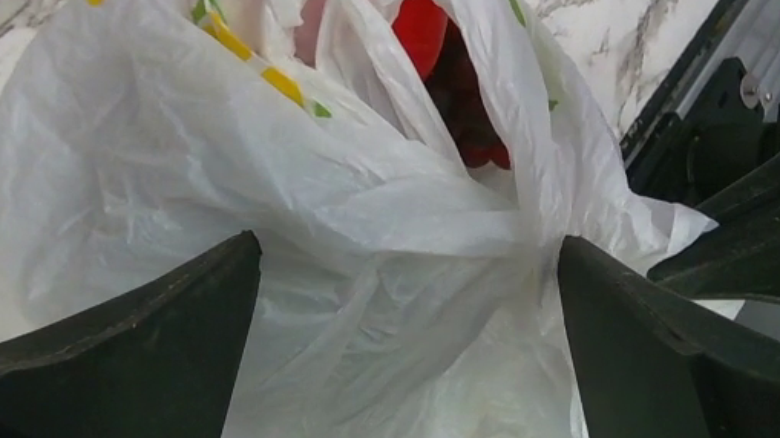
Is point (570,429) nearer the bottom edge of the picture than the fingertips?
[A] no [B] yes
B
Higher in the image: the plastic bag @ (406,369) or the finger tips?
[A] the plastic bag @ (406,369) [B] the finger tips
B
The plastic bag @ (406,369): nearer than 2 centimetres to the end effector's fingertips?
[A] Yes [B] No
B
